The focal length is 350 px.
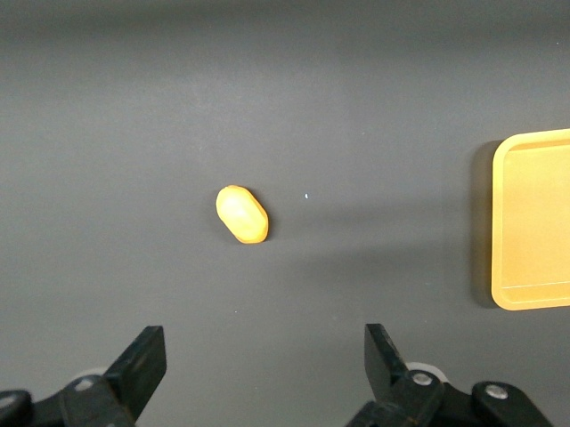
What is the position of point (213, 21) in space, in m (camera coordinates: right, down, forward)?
(-0.103, -0.270, 0.473)

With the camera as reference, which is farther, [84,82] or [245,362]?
[245,362]

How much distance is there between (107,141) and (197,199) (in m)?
0.156

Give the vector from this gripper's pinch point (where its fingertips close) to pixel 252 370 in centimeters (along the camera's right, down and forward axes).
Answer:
(-4.9, 19.8, 41.9)

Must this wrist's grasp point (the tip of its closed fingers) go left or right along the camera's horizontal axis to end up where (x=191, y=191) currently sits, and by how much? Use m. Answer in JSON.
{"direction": "left", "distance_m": 0.134}

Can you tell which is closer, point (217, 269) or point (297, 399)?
point (217, 269)

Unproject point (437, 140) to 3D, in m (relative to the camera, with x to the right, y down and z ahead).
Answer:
(0.218, -0.111, 0.500)

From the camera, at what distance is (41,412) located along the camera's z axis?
10.1 centimetres

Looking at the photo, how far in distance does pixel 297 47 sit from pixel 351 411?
0.595m

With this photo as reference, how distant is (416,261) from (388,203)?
104 millimetres

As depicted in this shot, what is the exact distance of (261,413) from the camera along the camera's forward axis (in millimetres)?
600

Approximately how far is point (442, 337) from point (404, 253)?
0.163 m

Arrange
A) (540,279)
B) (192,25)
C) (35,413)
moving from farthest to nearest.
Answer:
(540,279) → (192,25) → (35,413)

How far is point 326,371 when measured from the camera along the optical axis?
1.907ft

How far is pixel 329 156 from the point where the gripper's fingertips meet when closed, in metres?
0.382

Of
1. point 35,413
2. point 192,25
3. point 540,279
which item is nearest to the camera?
point 35,413

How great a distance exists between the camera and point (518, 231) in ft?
1.716

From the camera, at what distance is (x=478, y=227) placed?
1.724 feet

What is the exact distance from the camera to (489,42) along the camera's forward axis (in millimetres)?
472

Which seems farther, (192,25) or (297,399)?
(297,399)

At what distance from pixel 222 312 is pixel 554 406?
0.588m

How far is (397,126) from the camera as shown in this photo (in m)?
0.497

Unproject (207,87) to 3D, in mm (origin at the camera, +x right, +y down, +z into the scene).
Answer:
(-114, -185, 490)

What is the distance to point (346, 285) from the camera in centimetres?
54.9

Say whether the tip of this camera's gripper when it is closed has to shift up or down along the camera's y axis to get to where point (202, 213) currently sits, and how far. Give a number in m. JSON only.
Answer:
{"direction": "up", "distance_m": 0.069}

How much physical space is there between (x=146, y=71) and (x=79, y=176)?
188 millimetres

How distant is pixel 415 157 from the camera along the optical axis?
506 millimetres
